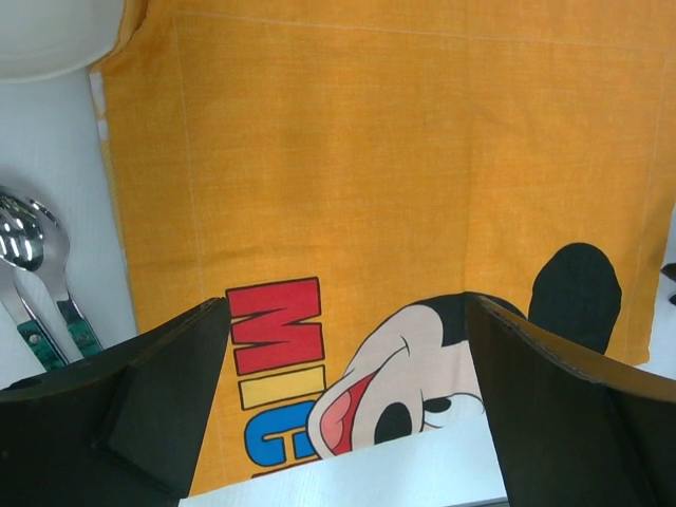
Query: depth check: the point at (x=349, y=30) beyond the point at (x=398, y=373)? Reply YES or NO.
Result: NO
Query: Say whether the point at (x=271, y=198) sits closer to the lens than the point at (x=437, y=333) does. Reply YES or NO.
Result: YES
Query: In this picture, how far from the camera is the point at (x=265, y=242)? [inches] Answer in a sentence.
Result: From the viewpoint of this photo, the point at (x=265, y=242) is 12.5in away.
Query: How much distance separates the camera from the point at (x=485, y=48)? [inches] Answer in a sentence.
Result: The point at (x=485, y=48) appears at a camera distance of 13.5in.
Query: Report the depth value at the point at (x=375, y=317). [inches] Answer in a sentence.
Result: The range from the camera to the point at (x=375, y=317) is 14.4in.
